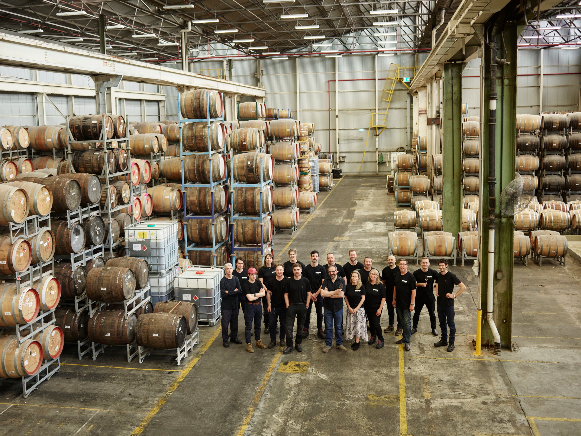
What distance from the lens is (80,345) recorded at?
946cm

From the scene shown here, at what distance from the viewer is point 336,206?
25.7 meters

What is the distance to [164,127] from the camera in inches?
783

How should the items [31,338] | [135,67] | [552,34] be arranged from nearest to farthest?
[31,338]
[135,67]
[552,34]

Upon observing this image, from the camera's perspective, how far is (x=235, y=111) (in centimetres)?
3045

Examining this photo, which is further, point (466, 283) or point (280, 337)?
point (466, 283)

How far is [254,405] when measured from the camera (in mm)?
7617

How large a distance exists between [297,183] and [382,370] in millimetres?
15459

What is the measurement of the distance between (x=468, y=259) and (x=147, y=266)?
9.35 meters

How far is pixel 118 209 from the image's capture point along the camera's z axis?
11570 mm

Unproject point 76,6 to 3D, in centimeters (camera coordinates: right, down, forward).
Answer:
(-882, -873, 2172)

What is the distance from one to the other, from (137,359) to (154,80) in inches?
469

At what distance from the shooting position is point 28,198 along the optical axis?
27.1 feet

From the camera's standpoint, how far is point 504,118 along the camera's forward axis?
30.2 feet

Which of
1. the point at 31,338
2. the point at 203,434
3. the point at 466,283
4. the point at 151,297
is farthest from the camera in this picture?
the point at 466,283

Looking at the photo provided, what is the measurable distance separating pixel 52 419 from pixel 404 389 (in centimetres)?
511

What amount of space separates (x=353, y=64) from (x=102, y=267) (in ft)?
100

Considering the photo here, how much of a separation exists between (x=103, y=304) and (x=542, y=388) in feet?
24.4

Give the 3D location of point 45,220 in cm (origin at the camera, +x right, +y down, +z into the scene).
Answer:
(-461, 5, 990)

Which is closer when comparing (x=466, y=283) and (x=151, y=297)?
(x=151, y=297)

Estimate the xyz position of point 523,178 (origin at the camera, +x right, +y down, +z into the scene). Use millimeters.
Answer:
(3912, -657, 8828)

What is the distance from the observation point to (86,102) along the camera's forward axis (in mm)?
29453
